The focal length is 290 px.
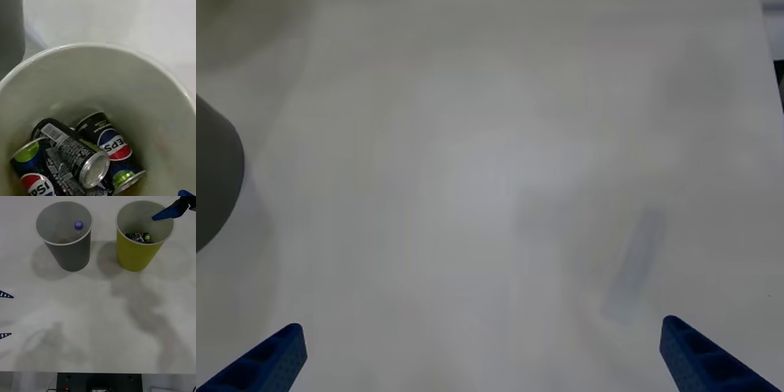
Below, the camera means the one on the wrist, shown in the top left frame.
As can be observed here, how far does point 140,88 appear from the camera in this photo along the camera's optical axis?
12.63 inches

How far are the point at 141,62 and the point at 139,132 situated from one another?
0.12 m

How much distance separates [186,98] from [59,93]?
0.15 metres

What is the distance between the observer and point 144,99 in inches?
13.01

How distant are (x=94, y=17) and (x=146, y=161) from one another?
0.32 metres

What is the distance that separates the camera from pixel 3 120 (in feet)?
0.95

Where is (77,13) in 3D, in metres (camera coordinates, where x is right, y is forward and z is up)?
(-0.041, 0.566, 0.163)

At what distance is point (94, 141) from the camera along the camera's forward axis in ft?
1.25

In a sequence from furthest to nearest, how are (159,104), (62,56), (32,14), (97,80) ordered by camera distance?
(32,14), (97,80), (159,104), (62,56)

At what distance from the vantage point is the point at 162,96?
301mm

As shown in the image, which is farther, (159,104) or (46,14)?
(46,14)

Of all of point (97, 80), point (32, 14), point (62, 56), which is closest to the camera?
point (62, 56)

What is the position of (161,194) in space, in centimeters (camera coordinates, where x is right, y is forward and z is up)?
(7.0, 31.7, -10.7)

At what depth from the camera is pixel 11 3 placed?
34.9cm

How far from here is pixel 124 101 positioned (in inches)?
14.29

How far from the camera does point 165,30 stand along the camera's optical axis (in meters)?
0.58

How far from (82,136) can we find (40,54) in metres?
0.15

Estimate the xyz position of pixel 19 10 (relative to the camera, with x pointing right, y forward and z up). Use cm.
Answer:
(-10.9, 39.9, 12.2)

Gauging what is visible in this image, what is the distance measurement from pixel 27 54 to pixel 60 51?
261 millimetres

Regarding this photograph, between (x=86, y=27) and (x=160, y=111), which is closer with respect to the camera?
(x=160, y=111)

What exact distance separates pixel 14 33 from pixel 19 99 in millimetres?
147

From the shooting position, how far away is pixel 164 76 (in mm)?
282

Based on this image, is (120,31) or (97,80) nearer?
(97,80)
